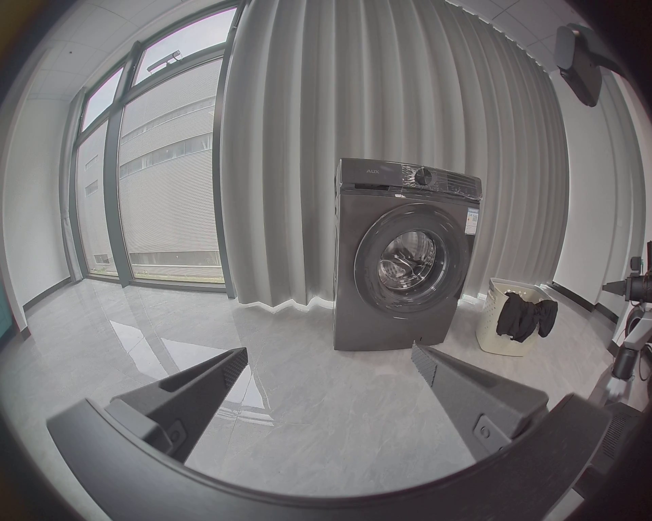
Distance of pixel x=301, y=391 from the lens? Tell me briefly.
The depth of pixel x=301, y=391 is 23.8 in.

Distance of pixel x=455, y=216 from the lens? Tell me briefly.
The depth of pixel x=455, y=216 is 23.0 in.

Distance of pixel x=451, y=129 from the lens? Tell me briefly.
The depth of pixel x=451, y=129 is 32.7 in.

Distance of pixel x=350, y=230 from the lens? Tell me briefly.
The depth of pixel x=350, y=230 is 24.4 in.

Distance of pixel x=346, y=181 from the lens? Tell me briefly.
The depth of pixel x=346, y=181 is 21.9 in.

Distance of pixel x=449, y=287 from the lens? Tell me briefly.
The depth of pixel x=449, y=287 is 25.3 in.

